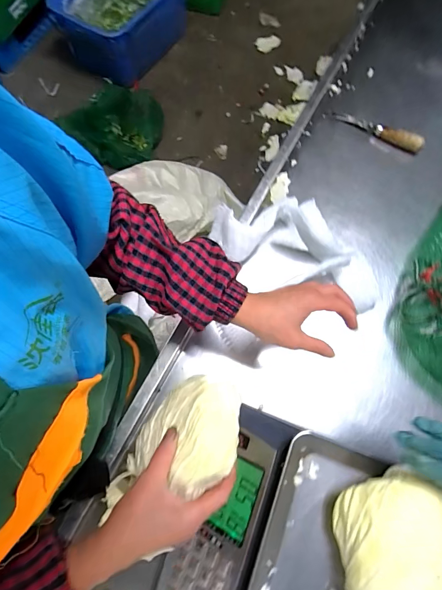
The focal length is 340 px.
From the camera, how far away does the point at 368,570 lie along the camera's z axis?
32.6 cm

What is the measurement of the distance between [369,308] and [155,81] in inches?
53.67

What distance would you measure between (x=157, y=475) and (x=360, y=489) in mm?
216

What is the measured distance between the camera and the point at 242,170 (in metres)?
1.413

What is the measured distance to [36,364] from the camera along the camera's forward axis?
7.84 inches

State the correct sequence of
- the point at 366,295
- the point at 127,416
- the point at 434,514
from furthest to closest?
the point at 366,295 → the point at 127,416 → the point at 434,514

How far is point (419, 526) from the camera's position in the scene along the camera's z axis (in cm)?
32.7

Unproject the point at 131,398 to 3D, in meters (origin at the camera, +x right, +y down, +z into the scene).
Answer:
(-0.130, 0.151, 0.488)

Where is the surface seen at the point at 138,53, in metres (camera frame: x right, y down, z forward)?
(-0.344, -1.012, 1.408)

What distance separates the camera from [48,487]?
24.8cm

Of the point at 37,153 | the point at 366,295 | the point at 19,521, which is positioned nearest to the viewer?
the point at 37,153

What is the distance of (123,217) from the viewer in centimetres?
33.6

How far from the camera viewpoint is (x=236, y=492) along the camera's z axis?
17.37 inches

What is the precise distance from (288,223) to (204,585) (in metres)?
0.545

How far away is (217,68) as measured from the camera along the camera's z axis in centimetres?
145.6

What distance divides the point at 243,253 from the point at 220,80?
4.155 feet

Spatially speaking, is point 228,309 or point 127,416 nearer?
point 228,309

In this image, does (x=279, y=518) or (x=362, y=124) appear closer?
(x=279, y=518)

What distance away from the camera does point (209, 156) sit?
143.0 cm

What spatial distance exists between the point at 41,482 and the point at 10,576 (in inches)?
4.50

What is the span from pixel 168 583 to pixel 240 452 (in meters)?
0.187

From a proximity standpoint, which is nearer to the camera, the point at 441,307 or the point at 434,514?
the point at 434,514

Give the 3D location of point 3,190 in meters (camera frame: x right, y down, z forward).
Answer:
(-0.101, -0.049, 0.157)
